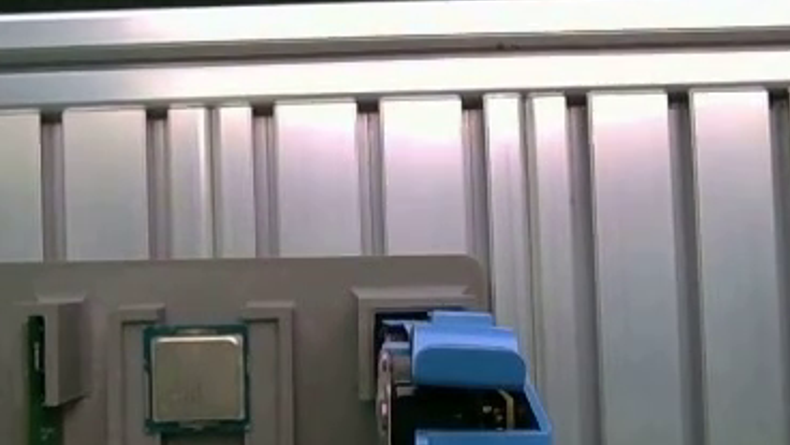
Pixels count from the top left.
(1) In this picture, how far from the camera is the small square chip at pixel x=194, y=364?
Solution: 29.5 cm
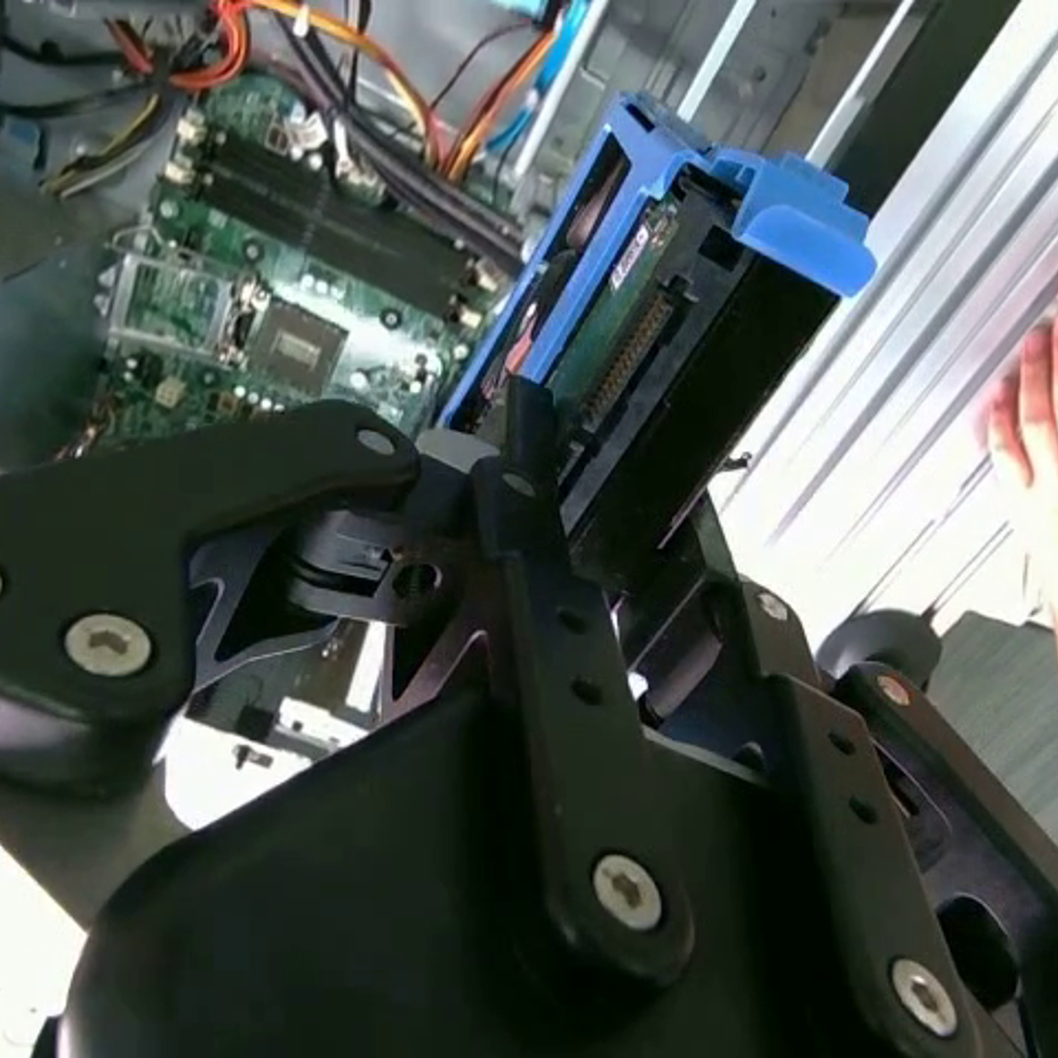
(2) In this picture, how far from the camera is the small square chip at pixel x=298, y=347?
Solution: 45.4 cm
